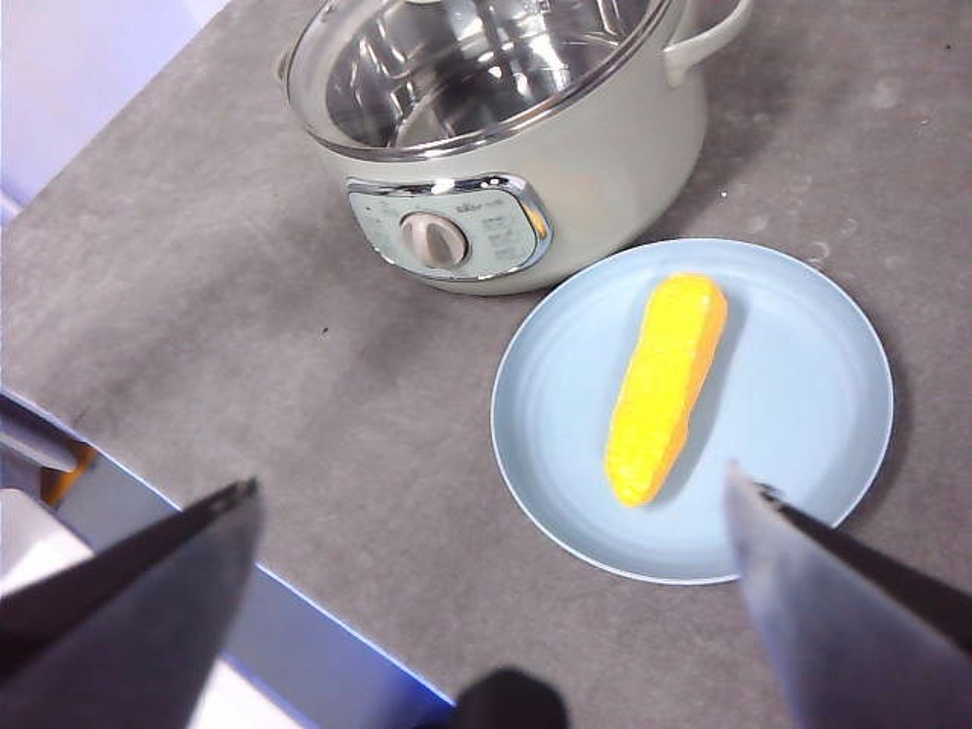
side-to-side offset of the glossy yellow corn cob near (687, 310) from fingertips
Options: 3.9 inches right | 3.9 inches left
3.9 inches right
Say how far the tool tip is from the light-blue plate near (795, 403).
Options: 7.0 inches | 3.1 inches | 10.4 inches | 4.7 inches
10.4 inches
Tell me the distance from the viewpoint to the glossy yellow corn cob near (687, 310).
Options: 25.6 inches | 14.1 inches | 46.6 inches | 7.7 inches
14.1 inches
